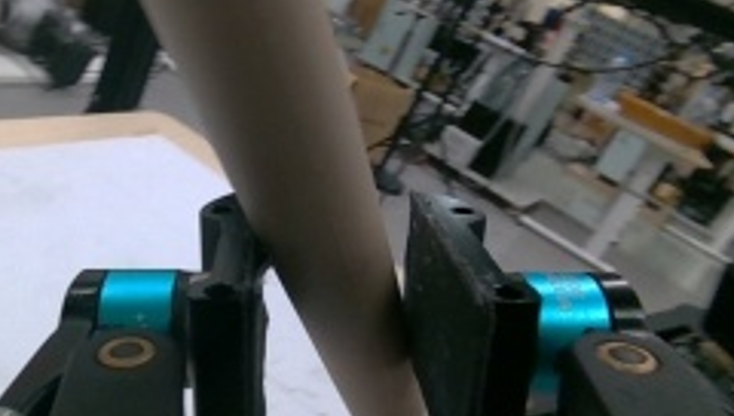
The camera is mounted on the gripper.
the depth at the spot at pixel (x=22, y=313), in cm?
33.2
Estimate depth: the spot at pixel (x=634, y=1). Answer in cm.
105.2
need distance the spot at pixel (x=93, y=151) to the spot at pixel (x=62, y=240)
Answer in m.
0.149
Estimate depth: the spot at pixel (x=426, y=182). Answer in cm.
343.9
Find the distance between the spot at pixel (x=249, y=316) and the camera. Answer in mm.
78
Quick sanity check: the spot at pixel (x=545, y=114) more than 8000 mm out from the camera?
Nope.
